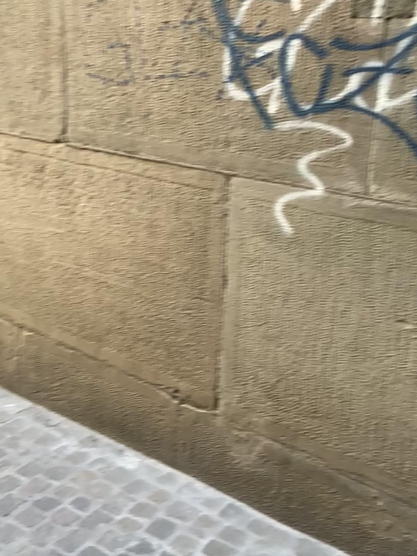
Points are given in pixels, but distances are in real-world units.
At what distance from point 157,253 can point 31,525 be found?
105 cm

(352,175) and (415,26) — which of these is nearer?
(415,26)

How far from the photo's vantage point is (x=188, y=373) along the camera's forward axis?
2561mm

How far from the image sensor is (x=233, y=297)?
2.33m

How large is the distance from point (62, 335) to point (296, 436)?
1.23m

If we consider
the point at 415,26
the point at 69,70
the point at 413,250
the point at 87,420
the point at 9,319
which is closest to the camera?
the point at 415,26

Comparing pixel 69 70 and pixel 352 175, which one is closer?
pixel 352 175

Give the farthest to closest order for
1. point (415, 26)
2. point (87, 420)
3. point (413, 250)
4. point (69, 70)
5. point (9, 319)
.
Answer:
point (9, 319), point (87, 420), point (69, 70), point (413, 250), point (415, 26)

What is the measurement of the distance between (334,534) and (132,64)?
176cm

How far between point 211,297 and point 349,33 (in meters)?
1.02

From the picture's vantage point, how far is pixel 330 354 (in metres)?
2.12

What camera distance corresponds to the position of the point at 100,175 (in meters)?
2.64

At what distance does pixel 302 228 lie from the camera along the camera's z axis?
208 centimetres

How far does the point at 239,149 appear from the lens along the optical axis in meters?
2.17

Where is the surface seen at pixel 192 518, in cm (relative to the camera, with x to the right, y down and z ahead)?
(-6, 84, 242)

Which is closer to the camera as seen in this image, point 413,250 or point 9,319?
point 413,250

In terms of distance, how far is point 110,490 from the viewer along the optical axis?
8.51 ft

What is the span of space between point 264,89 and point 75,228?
3.67 ft

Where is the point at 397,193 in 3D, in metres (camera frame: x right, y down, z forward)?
(0.52, -0.23, 1.85)

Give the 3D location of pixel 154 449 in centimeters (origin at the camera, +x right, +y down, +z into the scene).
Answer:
(-22, 69, 277)

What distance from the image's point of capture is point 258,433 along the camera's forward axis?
2397mm

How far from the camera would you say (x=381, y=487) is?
2113 millimetres

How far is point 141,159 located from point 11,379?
1.49 m
